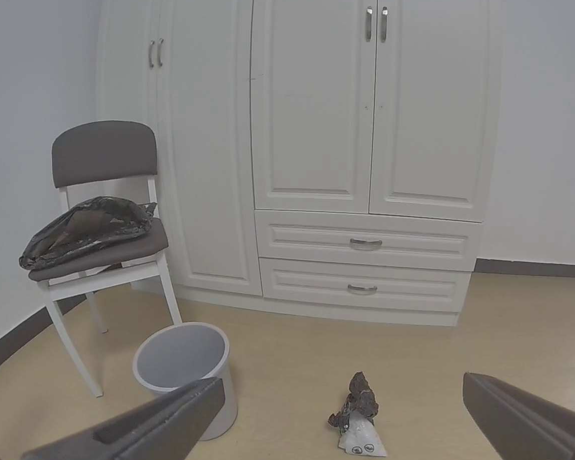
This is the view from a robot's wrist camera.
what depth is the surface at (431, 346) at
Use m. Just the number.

0.781

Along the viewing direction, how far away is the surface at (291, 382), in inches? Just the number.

28.2

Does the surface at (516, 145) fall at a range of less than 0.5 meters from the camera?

nope

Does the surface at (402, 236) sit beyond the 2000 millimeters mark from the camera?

nope

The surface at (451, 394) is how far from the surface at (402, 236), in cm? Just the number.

52.8

